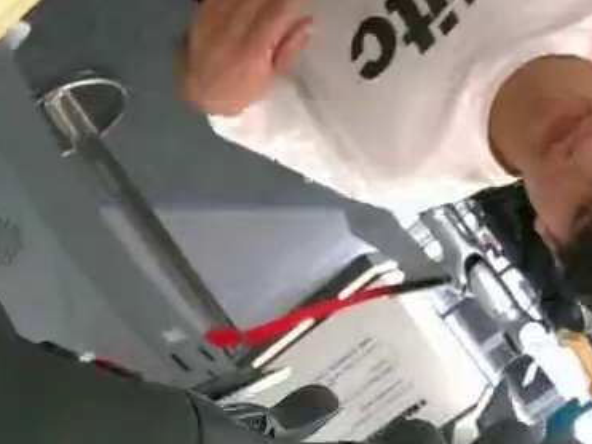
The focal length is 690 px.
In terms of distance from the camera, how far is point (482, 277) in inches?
77.35

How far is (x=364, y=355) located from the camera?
778.5 cm

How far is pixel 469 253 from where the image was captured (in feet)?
6.464

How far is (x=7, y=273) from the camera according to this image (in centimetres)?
148.7

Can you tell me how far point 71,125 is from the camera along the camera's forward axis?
85.74 inches

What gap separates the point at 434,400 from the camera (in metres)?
7.518

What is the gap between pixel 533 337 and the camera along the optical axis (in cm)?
194.5

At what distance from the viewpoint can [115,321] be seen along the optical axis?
55.25 inches

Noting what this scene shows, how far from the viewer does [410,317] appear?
777.3 cm
